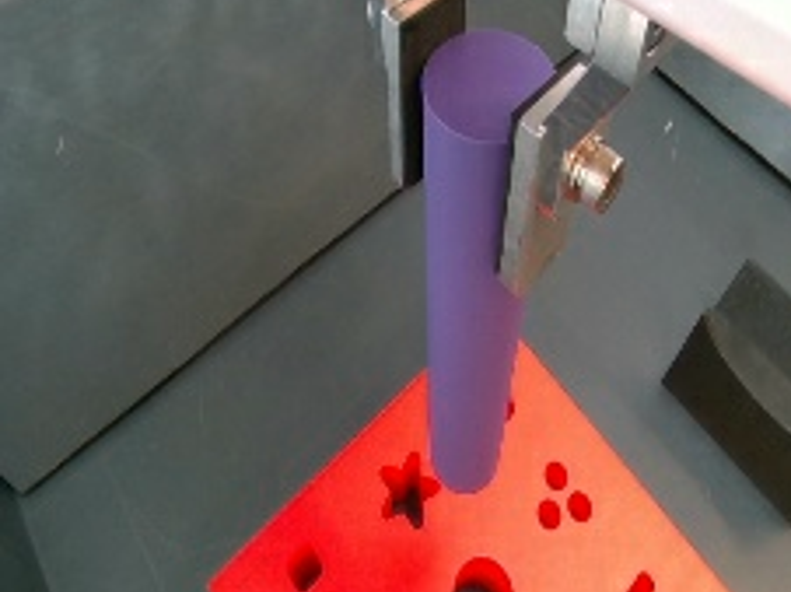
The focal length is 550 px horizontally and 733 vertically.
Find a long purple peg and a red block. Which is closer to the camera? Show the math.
Long purple peg: pixel (467, 271), depth ~ 15.7 cm
Red block: pixel (351, 583), depth ~ 31.3 cm
Compare the depths: 15.7 < 31.3
Closer to the camera: long purple peg
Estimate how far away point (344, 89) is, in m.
0.459
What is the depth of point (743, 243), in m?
0.498
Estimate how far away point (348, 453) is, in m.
0.345
